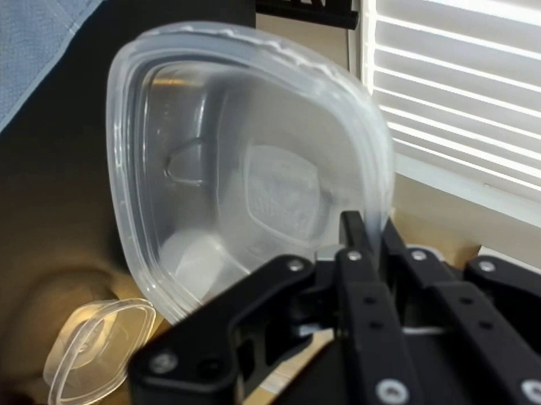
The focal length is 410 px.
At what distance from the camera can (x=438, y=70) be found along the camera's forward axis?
34.79 inches

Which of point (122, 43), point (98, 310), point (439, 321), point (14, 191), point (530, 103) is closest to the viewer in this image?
point (439, 321)

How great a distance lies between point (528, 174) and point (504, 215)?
0.678ft

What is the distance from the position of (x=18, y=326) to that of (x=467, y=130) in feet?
3.25

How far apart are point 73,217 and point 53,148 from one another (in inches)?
4.34

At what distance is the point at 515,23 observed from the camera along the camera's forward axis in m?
0.69

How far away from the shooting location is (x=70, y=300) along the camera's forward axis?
2.065 ft

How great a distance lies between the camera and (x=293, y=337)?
0.405 ft

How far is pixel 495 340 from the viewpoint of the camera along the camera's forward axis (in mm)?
82

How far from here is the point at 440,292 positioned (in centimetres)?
10.0

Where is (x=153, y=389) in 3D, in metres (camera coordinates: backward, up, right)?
(-0.080, -0.036, -0.022)

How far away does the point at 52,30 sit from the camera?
436 mm

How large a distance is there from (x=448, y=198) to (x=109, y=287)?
1031 millimetres

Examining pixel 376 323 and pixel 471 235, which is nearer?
pixel 376 323

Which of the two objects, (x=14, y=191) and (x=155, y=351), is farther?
(x=14, y=191)

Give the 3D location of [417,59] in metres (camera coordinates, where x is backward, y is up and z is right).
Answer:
(-0.894, 0.316, 0.323)

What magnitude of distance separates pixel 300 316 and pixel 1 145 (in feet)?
1.44

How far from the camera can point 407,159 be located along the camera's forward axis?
50.93 inches

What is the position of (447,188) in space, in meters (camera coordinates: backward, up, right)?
(-1.242, 0.043, 0.544)

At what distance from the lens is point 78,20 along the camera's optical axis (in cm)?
45.7

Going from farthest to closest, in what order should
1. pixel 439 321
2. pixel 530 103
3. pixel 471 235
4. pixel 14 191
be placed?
pixel 471 235 → pixel 530 103 → pixel 14 191 → pixel 439 321

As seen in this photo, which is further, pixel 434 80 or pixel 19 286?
pixel 434 80

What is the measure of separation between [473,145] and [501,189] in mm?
205
